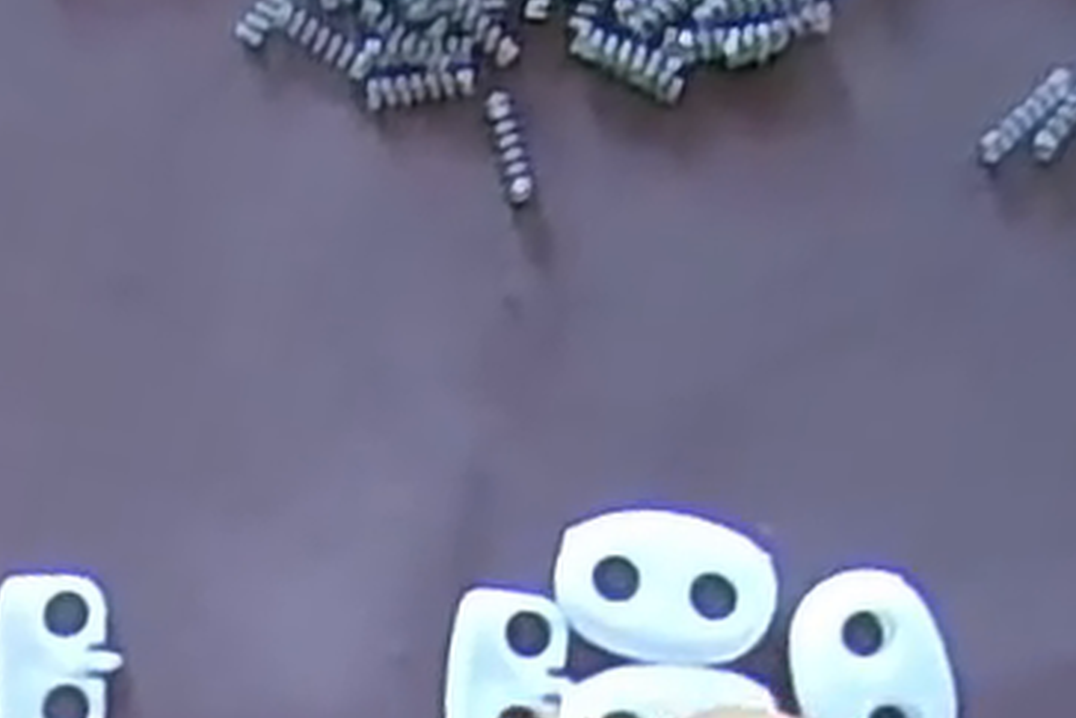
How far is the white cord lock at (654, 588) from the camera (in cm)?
20.9
